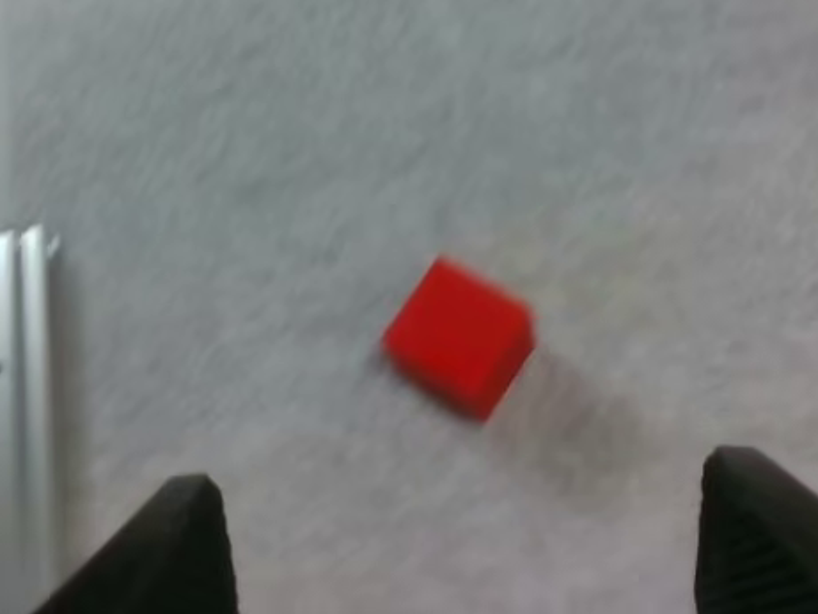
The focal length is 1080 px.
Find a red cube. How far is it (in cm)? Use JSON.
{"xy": [458, 338], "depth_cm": 37.3}
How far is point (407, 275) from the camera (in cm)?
42.9
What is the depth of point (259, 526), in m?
0.396
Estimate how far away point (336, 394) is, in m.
0.412
